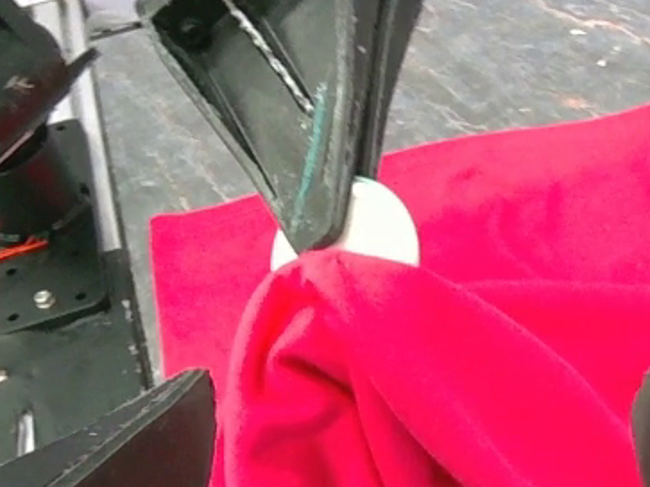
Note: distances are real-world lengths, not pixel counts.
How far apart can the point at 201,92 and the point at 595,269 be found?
306 mm

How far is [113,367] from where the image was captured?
0.460m

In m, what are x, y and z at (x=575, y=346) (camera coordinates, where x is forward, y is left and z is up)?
(0.390, -0.132, -0.054)

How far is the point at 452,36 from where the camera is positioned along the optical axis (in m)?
0.646

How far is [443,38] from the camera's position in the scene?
0.645 metres

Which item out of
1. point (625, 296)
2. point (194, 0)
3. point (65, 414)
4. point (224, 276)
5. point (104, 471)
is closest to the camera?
point (104, 471)

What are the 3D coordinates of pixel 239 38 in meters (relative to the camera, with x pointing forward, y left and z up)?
(0.221, 0.022, 0.056)

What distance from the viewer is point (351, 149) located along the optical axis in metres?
0.198

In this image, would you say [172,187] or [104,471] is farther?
[172,187]

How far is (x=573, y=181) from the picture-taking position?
0.500 m

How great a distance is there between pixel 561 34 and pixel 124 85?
358 millimetres

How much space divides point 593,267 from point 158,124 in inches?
13.79

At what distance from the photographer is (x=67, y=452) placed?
10.4 centimetres

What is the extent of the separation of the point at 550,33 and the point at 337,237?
1.642 ft

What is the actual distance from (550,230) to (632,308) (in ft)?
0.309

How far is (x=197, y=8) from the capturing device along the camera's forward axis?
0.219 m

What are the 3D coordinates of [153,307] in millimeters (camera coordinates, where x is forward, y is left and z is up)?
(490, 103, -40)

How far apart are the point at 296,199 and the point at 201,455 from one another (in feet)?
0.265

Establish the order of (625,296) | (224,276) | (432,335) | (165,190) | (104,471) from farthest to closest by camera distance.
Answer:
(165,190)
(224,276)
(625,296)
(432,335)
(104,471)

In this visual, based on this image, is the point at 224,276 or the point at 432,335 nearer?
the point at 432,335

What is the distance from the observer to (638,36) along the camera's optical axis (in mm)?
609

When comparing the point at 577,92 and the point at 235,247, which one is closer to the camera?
the point at 235,247

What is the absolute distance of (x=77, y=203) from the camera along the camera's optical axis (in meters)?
0.543
